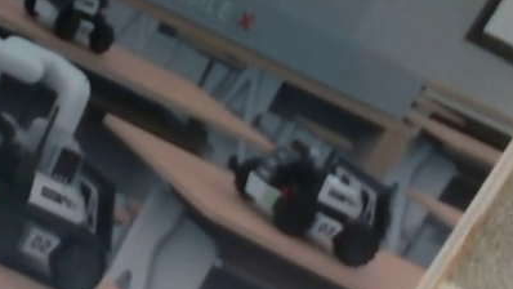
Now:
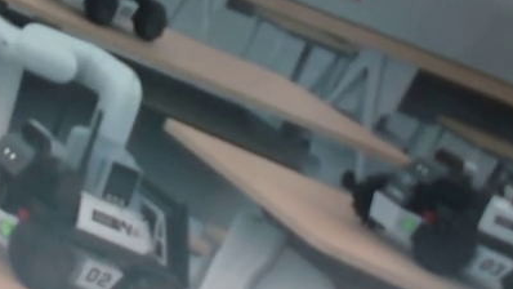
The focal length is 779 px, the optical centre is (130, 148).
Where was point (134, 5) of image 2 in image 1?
[91, 26]
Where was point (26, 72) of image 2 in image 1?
[3, 75]
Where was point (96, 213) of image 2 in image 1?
[44, 189]
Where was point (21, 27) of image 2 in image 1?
[3, 39]
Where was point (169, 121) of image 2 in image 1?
[108, 116]
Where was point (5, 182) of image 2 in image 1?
out of view
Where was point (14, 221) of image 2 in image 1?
out of view
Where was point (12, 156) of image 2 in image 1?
out of view
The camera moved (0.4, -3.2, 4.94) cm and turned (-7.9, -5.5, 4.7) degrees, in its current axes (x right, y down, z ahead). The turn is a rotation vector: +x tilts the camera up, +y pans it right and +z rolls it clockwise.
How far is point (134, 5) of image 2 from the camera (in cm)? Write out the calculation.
Same point in image 1: (91, 26)
Lens distortion: small
With the camera's turn undone = (91, 26) rotated by (7.9, 5.5, -4.7) degrees = (151, -86)
Disparity in y = -86 - 5 = -91 px
Pixels from centre = -86 - 148 = -234 px
Depth = (focal length * move down - pixels from centre * move ahead) / disparity = (779 * (-3.2) - (-234) * 4.94) / (-91) = (-2492.8 - (-1155.96)) / (-91) = -1336.84 / (-91) = 14.7 cm
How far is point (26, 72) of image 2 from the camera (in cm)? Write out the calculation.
Same point in image 1: (3, 75)
Lens distortion: small
With the camera's turn undone = (3, 75) rotated by (7.9, 5.5, -4.7) degrees = (67, -26)
Disparity in y = -26 - 72 = -98 px
Pixels from centre = -26 - 148 = -174 px
Depth = (focal length * move down - pixels from centre * move ahead) / disparity = (779 * (-3.2) - (-174) * 4.94) / (-98) = (-2492.8 - (-859.56)) / (-98) = -1633.24 / (-98) = 16.7 cm
